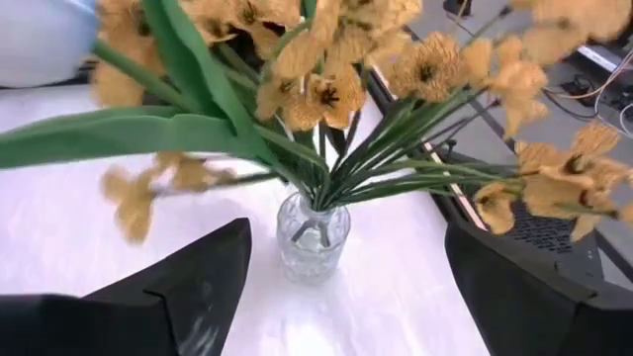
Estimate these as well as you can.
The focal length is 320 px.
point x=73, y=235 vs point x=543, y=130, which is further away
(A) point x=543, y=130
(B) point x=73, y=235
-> A
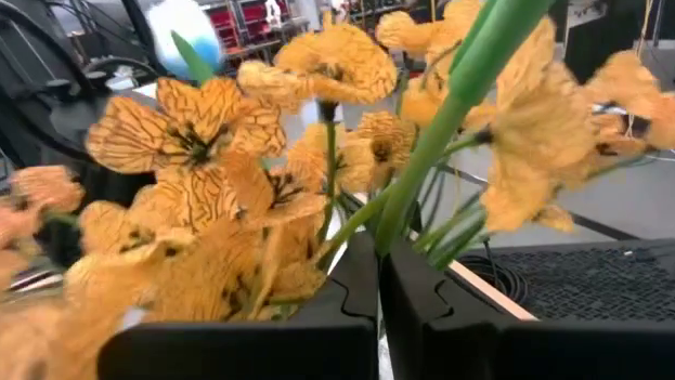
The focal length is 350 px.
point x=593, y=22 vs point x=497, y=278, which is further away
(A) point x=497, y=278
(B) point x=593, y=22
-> B
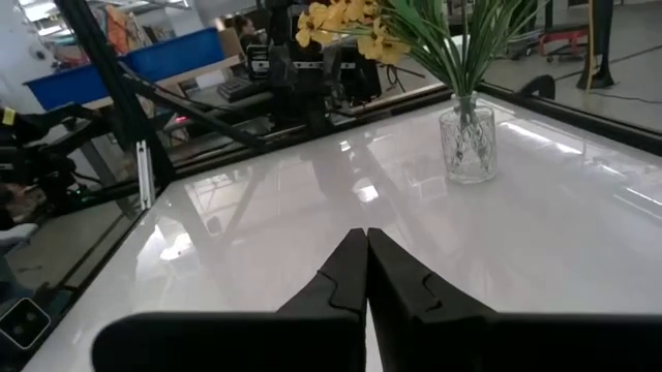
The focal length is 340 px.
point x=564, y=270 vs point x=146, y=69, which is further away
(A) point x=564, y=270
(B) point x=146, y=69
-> B
